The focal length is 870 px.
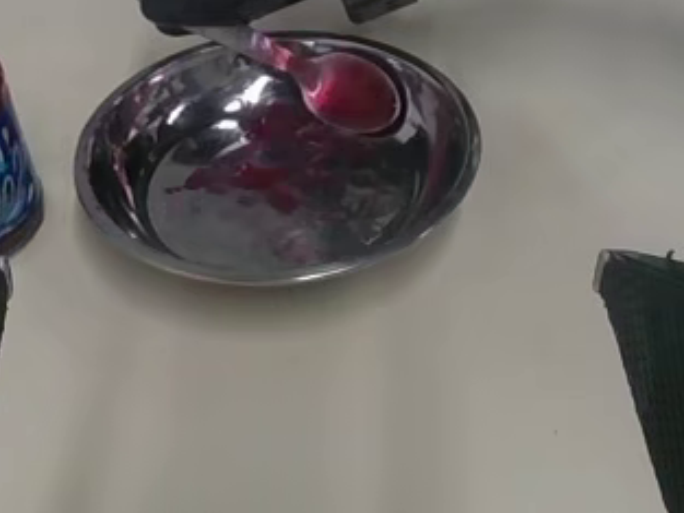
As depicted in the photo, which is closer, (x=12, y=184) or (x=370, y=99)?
(x=12, y=184)

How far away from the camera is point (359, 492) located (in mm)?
231

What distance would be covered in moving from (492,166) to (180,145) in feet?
0.376

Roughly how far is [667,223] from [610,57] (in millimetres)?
98

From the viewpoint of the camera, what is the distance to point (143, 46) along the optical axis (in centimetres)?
38.5

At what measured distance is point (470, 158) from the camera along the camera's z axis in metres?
0.290

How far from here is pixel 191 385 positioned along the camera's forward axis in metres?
0.254

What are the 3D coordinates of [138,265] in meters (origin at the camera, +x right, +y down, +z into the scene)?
(-0.069, 0.003, 0.287)

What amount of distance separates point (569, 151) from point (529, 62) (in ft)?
0.191

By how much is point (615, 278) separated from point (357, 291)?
0.176 meters

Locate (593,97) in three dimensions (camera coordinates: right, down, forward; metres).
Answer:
(0.097, -0.063, 0.351)

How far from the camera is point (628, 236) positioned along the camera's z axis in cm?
29.7

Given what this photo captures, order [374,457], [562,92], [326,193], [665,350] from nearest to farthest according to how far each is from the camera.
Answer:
[665,350], [374,457], [326,193], [562,92]

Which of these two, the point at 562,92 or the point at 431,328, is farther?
the point at 562,92

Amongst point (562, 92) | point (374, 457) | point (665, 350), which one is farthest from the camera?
point (562, 92)

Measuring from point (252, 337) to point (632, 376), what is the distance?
0.175m

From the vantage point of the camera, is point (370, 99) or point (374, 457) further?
point (370, 99)

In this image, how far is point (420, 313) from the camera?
273 millimetres

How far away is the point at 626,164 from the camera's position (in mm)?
323

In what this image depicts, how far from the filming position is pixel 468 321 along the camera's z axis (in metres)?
0.272

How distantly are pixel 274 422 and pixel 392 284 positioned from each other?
0.062 meters

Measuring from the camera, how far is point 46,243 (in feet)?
0.965

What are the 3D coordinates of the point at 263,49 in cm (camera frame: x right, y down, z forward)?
(-3.1, -8.0, 32.9)
